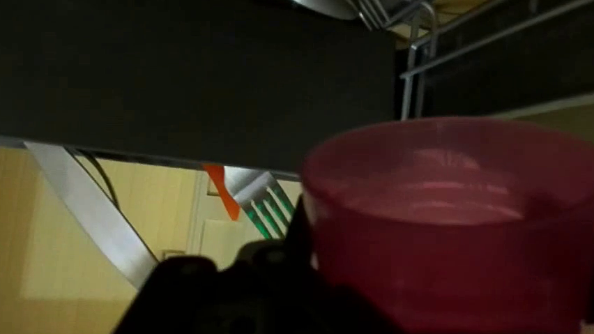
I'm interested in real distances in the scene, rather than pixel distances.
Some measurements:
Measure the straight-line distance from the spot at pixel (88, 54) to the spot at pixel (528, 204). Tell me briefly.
approx 239 mm

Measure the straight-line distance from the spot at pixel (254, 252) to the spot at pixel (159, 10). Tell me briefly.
approx 222 mm

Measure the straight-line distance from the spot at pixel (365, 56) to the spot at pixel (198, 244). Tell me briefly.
approx 1660 mm

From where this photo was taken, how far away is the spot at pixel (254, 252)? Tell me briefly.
I'd estimate 122 mm.

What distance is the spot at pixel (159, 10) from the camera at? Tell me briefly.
Approximately 301 mm.

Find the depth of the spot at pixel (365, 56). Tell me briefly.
That's 334 mm.

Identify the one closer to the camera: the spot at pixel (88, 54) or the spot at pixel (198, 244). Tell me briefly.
The spot at pixel (88, 54) is nearer.

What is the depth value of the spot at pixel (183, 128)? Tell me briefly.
295 mm.

